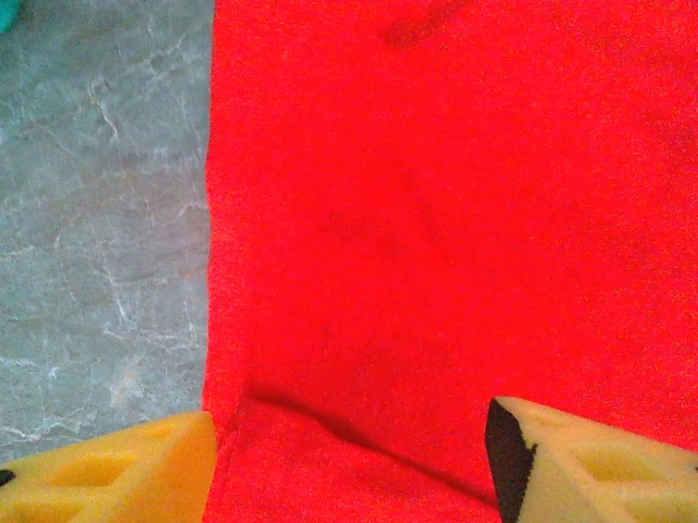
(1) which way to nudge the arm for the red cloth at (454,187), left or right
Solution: right
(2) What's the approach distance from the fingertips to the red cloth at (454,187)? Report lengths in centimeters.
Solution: around 6.1 centimeters
